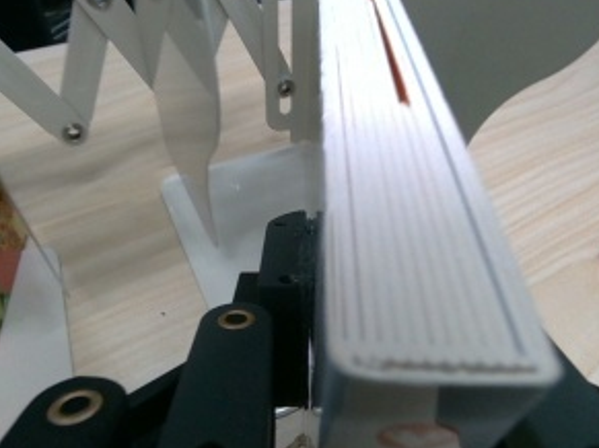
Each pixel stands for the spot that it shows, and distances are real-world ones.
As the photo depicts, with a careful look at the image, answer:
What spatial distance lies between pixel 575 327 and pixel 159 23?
0.658ft

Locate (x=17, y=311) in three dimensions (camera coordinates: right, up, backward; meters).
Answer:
(-0.111, -0.034, -0.176)

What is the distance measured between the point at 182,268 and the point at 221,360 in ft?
0.447

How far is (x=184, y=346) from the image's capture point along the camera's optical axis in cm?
17.0

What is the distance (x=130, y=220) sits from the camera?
214 mm

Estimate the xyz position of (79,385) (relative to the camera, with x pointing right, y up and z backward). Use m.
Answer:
(-0.031, -0.023, -0.063)

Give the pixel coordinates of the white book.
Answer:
(423, 229)

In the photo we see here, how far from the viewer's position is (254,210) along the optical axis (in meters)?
0.221

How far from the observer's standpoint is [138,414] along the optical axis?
0.215ft

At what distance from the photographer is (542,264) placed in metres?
0.203

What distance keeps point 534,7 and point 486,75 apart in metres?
0.021

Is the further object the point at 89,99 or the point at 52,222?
the point at 52,222

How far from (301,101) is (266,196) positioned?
5.4 centimetres

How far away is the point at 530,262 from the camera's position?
0.669 feet

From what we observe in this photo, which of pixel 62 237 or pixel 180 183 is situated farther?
pixel 180 183

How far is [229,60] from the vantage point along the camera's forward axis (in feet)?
1.073

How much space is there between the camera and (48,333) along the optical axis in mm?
170

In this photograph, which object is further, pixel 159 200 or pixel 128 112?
pixel 128 112
